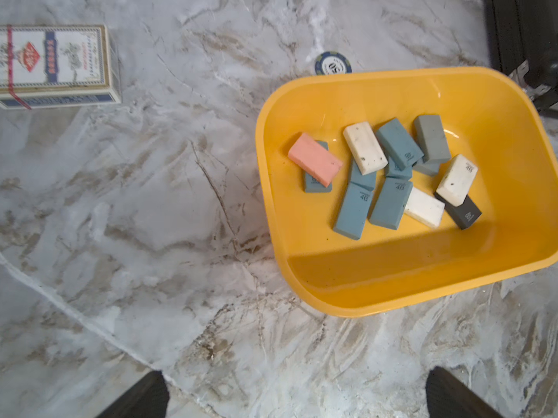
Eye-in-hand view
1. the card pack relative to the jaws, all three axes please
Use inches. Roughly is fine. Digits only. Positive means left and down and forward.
(+8, -4, +7)
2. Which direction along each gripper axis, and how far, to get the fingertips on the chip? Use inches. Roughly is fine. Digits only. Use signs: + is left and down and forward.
(-1, -4, +10)
